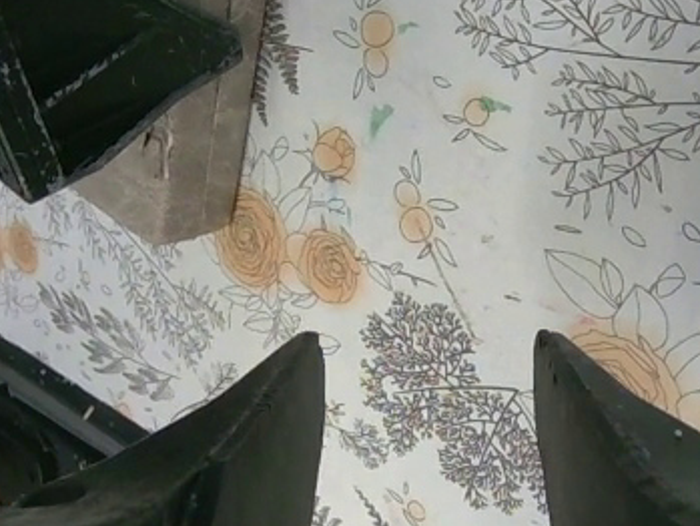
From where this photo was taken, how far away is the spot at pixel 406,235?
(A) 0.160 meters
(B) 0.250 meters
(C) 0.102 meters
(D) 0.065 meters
(B)
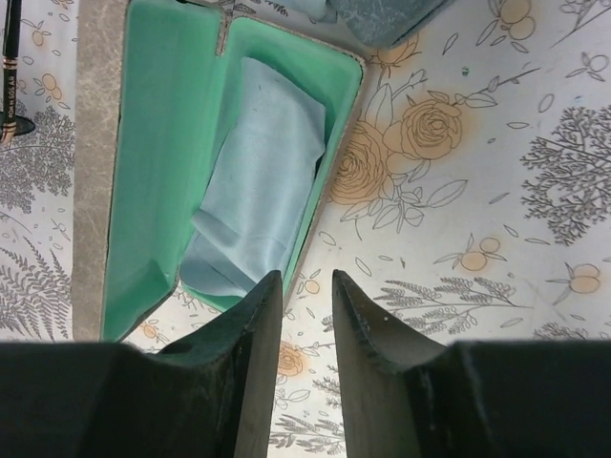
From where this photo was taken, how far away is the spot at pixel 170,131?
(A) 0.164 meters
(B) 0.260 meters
(A)
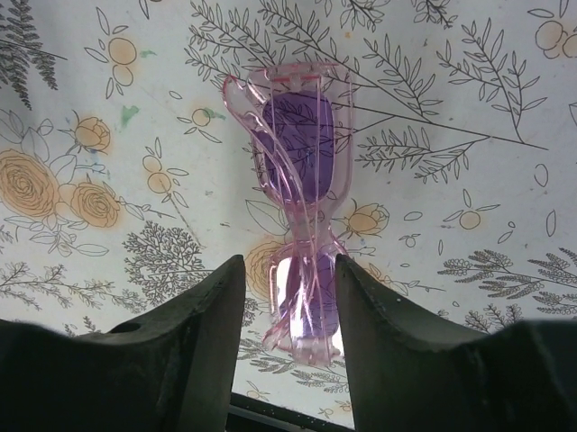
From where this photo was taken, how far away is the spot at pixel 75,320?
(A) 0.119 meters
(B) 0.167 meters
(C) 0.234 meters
(C)
